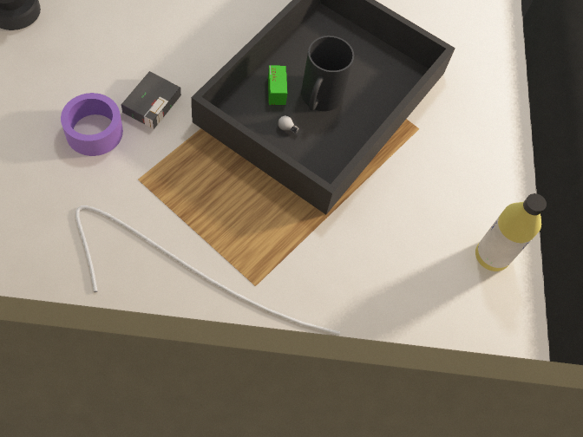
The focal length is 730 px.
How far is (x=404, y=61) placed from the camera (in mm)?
1425

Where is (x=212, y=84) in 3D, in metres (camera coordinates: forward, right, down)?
(1.267, -0.139, -0.234)

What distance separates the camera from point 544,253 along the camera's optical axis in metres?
1.463

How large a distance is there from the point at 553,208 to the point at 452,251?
31.9cm

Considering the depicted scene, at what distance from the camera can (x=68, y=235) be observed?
3.914 feet

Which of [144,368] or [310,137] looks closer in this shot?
[144,368]

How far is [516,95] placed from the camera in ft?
4.646

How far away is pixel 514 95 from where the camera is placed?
4.644 feet

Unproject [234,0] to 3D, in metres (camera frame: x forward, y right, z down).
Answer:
(1.462, -0.115, -0.439)

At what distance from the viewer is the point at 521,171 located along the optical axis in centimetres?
133.7

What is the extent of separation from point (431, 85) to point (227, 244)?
1.651 ft

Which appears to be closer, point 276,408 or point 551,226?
point 276,408

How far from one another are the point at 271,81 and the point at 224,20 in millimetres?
203

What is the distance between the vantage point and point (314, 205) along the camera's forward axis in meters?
1.256

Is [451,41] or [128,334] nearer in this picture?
[128,334]

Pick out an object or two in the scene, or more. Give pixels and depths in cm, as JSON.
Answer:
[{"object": "mug", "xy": [323, 81], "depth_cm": 127.5}, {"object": "bulb", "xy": [287, 124], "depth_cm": 130.4}, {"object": "box", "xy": [151, 100], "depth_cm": 130.0}]

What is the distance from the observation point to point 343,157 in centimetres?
130.9

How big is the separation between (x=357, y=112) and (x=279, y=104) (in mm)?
146
